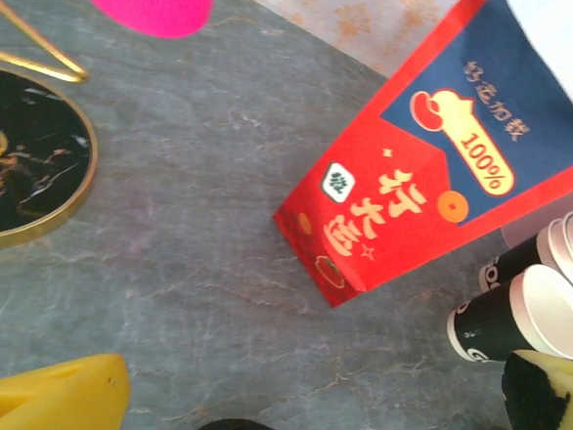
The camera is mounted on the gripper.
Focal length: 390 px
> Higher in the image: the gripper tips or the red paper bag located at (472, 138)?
In the image, the red paper bag located at (472, 138) appears higher than the gripper tips.
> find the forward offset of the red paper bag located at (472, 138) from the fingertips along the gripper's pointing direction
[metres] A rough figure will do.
Roughly 0.15 meters ahead of the tips.
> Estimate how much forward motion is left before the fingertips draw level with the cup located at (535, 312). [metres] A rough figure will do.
About 0.22 meters, forward only.
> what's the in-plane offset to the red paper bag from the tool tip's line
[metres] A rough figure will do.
About 0.09 meters to the right and 0.02 meters up.
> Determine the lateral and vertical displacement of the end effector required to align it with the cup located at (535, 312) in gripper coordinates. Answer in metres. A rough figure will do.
In the tool frame, pointing the fingers straight at the cup located at (535, 312) calls for a shift of 0.21 meters to the right and 0.15 meters down.
